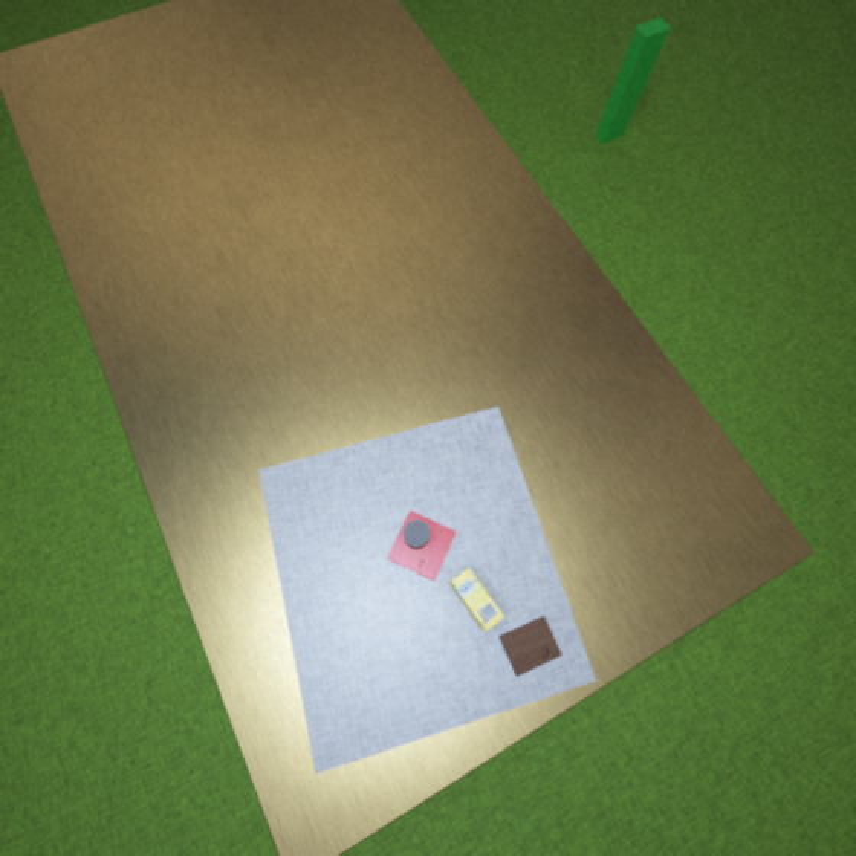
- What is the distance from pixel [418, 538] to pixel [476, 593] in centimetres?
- 10 cm
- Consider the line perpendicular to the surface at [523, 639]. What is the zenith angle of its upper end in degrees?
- 0°
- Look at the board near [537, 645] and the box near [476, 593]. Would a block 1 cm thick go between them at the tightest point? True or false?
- True
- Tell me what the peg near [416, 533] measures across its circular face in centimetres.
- 3 cm
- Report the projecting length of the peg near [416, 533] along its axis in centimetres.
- 3 cm
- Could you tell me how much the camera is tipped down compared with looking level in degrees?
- 71°
